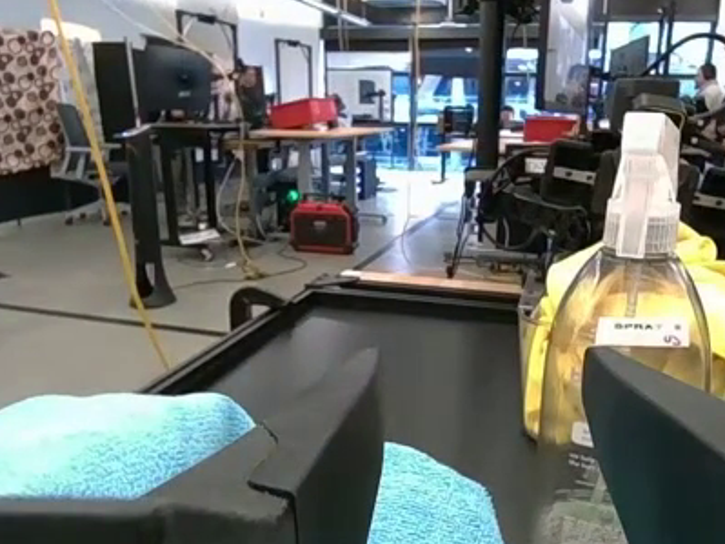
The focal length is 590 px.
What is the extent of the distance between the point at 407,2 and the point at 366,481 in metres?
6.416

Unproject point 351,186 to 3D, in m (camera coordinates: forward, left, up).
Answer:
(5.357, 0.080, 0.766)

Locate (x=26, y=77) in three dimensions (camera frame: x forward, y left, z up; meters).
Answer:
(5.920, 3.129, 1.826)

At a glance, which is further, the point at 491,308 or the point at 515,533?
the point at 491,308

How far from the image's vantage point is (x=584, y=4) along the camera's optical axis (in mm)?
1080

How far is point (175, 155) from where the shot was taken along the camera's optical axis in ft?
15.112

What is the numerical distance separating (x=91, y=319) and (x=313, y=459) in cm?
365.7

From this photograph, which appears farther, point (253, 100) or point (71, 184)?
point (71, 184)

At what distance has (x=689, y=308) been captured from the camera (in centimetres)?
23.7

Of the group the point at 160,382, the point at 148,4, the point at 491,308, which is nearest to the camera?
the point at 160,382

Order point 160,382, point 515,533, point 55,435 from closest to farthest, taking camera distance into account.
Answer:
point 55,435 → point 515,533 → point 160,382

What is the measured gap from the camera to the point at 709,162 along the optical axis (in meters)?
0.537

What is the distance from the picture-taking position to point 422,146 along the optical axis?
19.240 feet

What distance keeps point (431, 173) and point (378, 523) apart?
5.815 metres

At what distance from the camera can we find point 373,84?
5.792 metres

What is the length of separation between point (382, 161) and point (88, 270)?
9.676 ft

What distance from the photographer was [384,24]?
236.22 inches

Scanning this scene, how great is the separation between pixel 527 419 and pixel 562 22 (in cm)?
88.9

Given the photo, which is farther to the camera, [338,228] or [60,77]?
[60,77]

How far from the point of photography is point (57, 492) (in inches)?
7.30

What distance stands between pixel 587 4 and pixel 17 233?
570.5cm

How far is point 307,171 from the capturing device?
17.356 ft

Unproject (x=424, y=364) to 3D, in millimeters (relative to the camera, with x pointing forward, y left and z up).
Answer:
(614, -66, -97)
